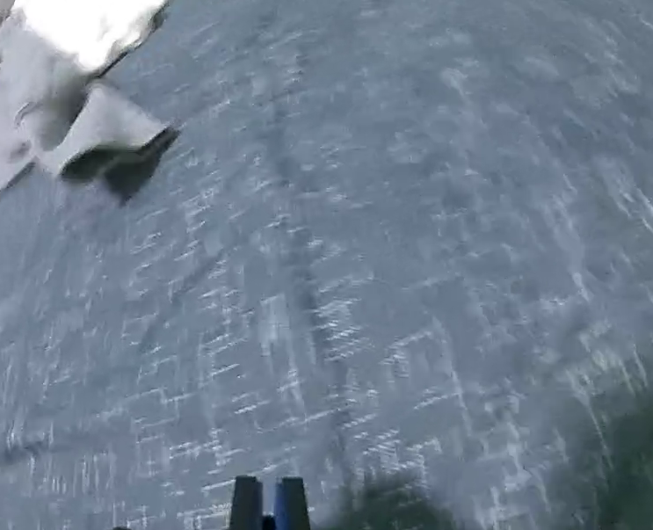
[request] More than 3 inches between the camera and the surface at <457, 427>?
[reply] yes
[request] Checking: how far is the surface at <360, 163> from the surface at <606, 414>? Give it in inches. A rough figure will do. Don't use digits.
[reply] five inches
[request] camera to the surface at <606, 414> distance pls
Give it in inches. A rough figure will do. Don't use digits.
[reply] five inches
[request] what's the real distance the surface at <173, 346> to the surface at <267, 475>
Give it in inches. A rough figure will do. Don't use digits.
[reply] three inches
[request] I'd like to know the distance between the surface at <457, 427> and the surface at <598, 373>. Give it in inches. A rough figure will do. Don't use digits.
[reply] two inches
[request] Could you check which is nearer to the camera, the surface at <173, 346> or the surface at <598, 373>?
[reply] the surface at <598, 373>
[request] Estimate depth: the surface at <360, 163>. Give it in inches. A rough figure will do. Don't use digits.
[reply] nine inches
